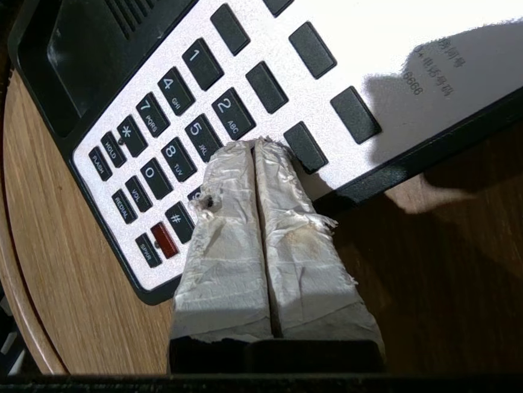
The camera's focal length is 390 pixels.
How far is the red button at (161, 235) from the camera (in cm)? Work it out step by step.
Physical size ≈ 1.5 cm
Edge pixels: (155, 224), (172, 255)
Apparent size = √((172 − 155)² + (255 − 224)²) = 35 px
Distance from the camera = focal length × physical size ÷ apparent size = 390 × 1.5 ÷ 35 = 16.7 cm
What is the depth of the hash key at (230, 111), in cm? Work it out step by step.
Physical size ≈ 1.5 cm
Edge pixels: (221, 95), (244, 133)
Apparent size = √((244 − 221)² + (133 − 95)²) = 44 px
Distance from the camera = focal length × physical size ÷ apparent size = 390 × 1.5 ÷ 44 = 13.3 cm
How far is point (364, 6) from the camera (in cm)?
9.7
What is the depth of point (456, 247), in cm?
13.9
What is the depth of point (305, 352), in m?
0.064
